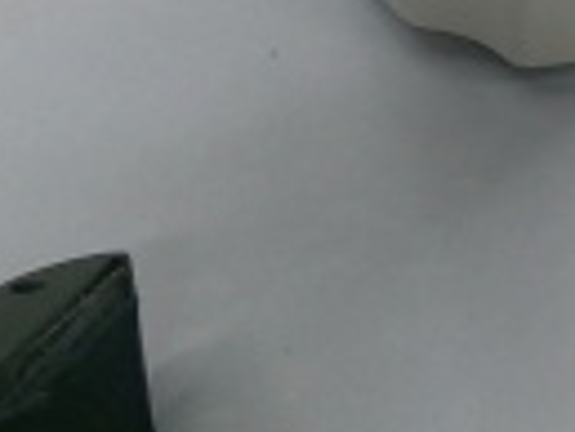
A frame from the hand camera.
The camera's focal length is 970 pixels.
How far off is the spot at pixel column 278, row 398 from the spot at pixel column 323, row 180?
A: 2.8 cm B: 1.6 cm
Answer: A
Given the spot at pixel column 323, row 180 and the spot at pixel column 118, row 358, return the one farther from the camera.
A: the spot at pixel column 118, row 358 B: the spot at pixel column 323, row 180
Answer: B
Please determine how far apart the spot at pixel column 496, row 407 and the spot at pixel column 153, row 77 are.
A: 11.1 cm B: 3.4 cm C: 6.1 cm
Answer: C
Which is closer: the spot at pixel column 550, row 394, the spot at pixel column 153, row 77?
A: the spot at pixel column 550, row 394 B: the spot at pixel column 153, row 77
Answer: A
More than 21 cm between the camera and the spot at pixel column 278, row 398?
A: Yes B: No
Answer: B
